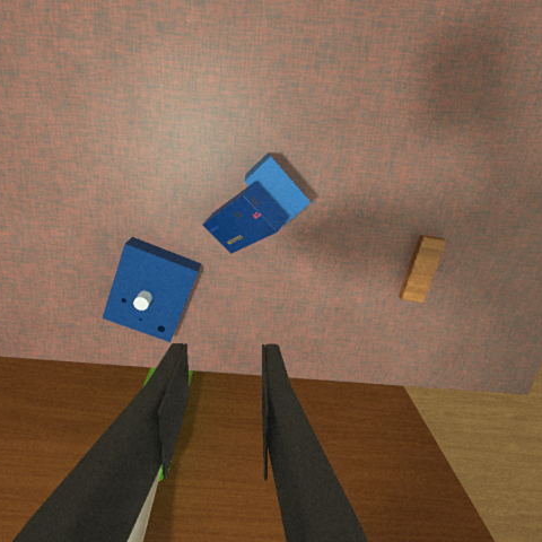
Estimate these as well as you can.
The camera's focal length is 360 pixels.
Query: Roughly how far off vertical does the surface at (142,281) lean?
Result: about 90 deg
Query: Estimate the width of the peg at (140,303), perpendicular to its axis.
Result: about 1.7 cm
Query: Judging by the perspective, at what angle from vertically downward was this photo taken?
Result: about 22 deg
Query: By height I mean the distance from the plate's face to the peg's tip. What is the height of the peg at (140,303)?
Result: about 1.9 cm
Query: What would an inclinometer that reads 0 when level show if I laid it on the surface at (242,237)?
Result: about 46 deg
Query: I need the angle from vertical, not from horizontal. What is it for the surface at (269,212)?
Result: about 47 deg
